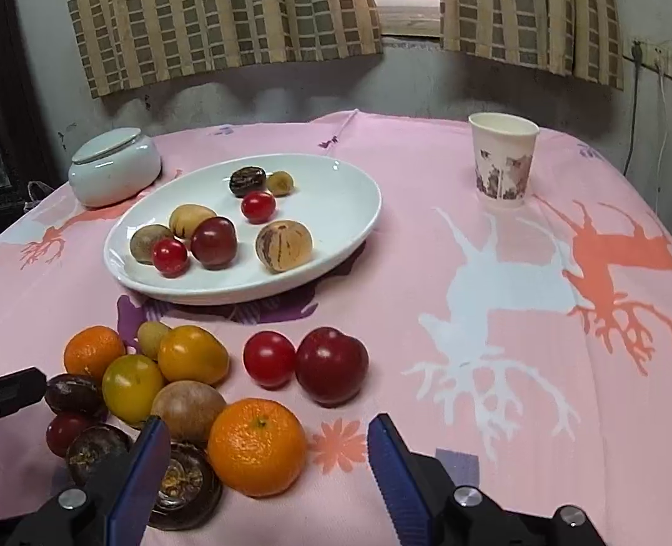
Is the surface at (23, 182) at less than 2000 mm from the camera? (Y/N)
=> Y.
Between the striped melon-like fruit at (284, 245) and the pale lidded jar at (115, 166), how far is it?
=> About 324 mm.
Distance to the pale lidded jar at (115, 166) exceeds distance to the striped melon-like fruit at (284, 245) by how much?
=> About 164 mm.
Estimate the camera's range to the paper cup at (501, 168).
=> About 340 mm.
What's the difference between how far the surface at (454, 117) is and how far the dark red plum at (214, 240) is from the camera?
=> About 675 mm.
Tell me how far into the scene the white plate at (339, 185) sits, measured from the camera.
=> About 388 mm.
